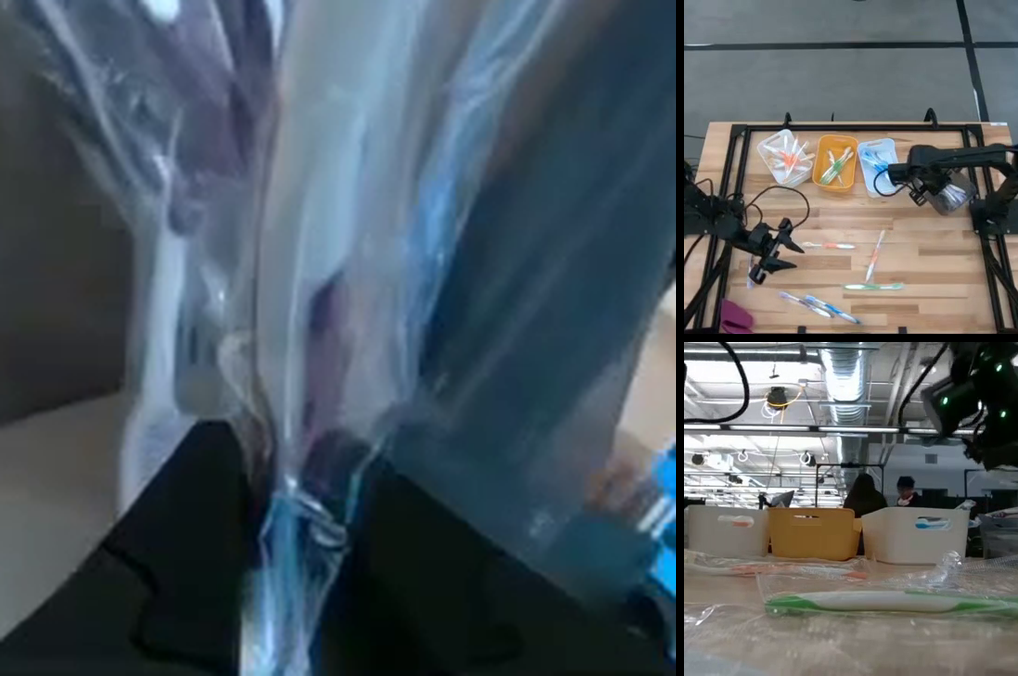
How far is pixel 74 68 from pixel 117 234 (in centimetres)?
4.2

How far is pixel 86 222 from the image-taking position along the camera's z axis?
0.672 feet

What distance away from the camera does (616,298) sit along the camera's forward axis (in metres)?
0.301

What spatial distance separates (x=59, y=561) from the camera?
25.5 cm

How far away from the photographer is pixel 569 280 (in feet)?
0.951

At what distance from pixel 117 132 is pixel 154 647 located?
0.146 meters

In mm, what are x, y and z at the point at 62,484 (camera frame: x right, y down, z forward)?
(-69, 37, 242)

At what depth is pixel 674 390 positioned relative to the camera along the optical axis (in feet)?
1.314

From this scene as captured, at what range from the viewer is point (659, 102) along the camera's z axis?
27.4 centimetres

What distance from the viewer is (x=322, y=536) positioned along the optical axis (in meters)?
0.087

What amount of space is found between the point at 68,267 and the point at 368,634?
151mm

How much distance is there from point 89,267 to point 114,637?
0.523 ft

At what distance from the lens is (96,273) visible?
8.41 inches

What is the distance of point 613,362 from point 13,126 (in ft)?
0.655

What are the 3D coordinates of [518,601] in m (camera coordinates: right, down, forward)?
(0.012, 0.018, 0.070)

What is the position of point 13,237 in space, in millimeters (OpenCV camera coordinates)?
(-67, -21, 197)

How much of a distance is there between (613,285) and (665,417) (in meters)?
0.127

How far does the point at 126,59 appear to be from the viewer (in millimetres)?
171
